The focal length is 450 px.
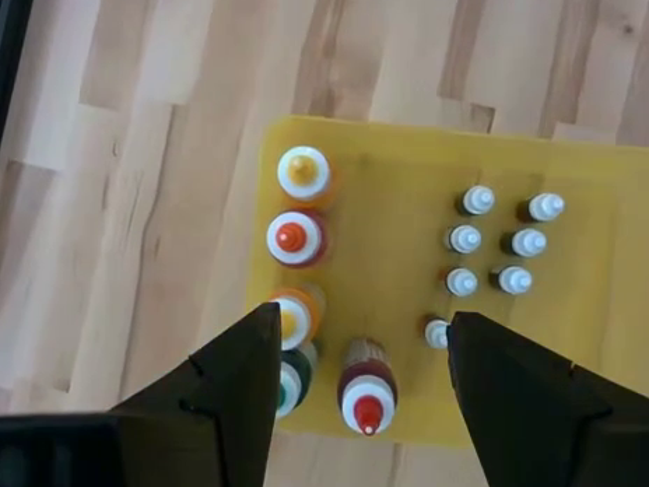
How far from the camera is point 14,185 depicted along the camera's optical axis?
1.147 feet

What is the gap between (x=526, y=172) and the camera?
32.2 cm

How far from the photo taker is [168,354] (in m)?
0.34

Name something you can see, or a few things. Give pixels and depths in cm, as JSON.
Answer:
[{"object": "tray", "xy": [604, 354], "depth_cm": 31.7}, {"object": "food coloring", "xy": [301, 244], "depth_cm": 23.3}]

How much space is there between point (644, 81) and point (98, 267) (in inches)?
16.62

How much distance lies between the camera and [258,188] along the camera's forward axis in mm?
335

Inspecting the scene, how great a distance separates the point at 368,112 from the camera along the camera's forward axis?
331mm

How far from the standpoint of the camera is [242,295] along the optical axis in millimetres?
337

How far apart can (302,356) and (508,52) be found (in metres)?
0.26

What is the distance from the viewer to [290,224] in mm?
233

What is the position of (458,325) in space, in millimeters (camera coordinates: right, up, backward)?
(30, -18, -100)

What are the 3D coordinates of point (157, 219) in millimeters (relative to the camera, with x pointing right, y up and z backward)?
(-126, 18, -341)

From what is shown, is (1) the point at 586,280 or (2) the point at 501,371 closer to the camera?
(2) the point at 501,371

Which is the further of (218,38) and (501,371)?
(218,38)

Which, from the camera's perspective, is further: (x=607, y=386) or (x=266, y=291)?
(x=266, y=291)

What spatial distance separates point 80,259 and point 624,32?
43.3 cm

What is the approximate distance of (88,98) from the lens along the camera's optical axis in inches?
13.61

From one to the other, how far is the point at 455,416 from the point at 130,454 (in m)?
0.33
